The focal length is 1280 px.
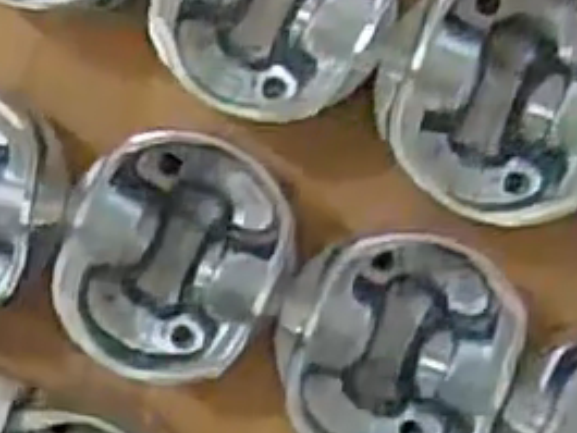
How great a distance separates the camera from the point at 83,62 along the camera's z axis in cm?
46.8

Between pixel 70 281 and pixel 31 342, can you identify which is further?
pixel 31 342

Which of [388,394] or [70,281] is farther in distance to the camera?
[388,394]

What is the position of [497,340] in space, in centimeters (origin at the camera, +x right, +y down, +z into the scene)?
(6.9, 4.2, 43.7)

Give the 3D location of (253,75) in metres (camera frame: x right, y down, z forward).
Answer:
(-0.013, -0.050, 0.455)

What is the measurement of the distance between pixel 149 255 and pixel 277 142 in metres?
0.062

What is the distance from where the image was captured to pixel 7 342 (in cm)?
48.0

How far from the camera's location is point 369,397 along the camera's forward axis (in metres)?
0.470

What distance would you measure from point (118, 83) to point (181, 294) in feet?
0.265

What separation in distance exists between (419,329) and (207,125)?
10.6 centimetres

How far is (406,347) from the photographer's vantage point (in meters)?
0.471

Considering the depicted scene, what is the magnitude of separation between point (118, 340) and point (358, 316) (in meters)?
0.085

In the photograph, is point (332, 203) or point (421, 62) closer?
point (421, 62)

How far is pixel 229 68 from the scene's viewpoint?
0.454m

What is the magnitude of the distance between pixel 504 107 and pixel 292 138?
0.245ft

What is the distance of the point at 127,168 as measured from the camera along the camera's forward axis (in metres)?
0.441

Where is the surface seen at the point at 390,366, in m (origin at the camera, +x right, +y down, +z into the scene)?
(0.037, 0.055, 0.471)

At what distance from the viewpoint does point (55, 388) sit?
0.481m

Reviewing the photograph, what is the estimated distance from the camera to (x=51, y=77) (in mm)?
471

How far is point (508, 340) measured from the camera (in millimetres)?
435
